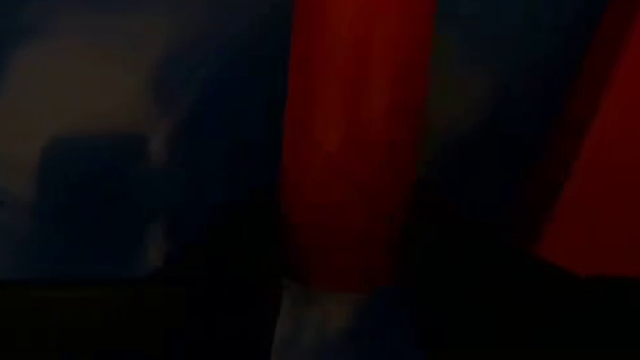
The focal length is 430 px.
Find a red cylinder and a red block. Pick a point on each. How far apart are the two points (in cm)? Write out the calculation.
Red cylinder: pixel (364, 11), depth ≈ 8.5 cm
Red block: pixel (639, 170), depth ≈ 10.0 cm
Gap in the image plane ≈ 7.5 cm
Depth gap = 10.0 - 8.5 = 1.5 cm
Total distance = sqrt(gap in the image plane^2 + depth gap^2) = sqrt(7.5^2 + 1.5^2) = 7.6 cm
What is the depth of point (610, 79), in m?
0.099
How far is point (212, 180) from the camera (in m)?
0.114
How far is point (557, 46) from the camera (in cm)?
11.7
